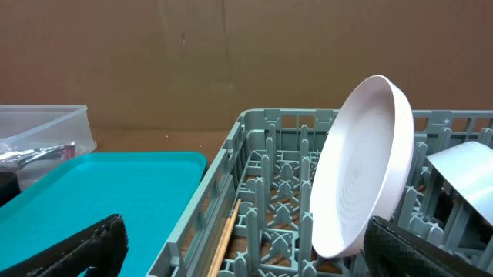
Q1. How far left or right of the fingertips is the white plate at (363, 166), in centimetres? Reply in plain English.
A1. To line the gripper up with the white plate at (363, 166), it needs to move 12.2 cm to the right.

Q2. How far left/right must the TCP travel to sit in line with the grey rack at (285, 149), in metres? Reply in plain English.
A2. Laterally, the grey rack at (285, 149) lies away from the gripper tips by 0.078 m to the right.

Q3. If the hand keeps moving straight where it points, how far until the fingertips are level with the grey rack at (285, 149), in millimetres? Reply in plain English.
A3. The grey rack at (285, 149) lies ahead of the gripper tips, along the gripper axis, by 365 mm.

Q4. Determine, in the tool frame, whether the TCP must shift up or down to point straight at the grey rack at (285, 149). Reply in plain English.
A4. In gripper coordinates, pointing straight at the grey rack at (285, 149) requires the gripper to move down.

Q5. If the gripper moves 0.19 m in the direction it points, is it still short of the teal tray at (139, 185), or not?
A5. Yes.

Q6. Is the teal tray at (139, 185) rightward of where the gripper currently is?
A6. No.

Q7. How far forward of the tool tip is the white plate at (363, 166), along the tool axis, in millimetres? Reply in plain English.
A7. In the pointing direction, the distance still to close between the jaws and the white plate at (363, 166) is 150 mm.

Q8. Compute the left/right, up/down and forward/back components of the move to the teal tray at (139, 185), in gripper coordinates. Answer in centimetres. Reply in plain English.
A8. The TCP reaches the teal tray at (139, 185) after a tool-frame translation of 18.9 cm to the left, 19.3 cm down and 29.7 cm forward.

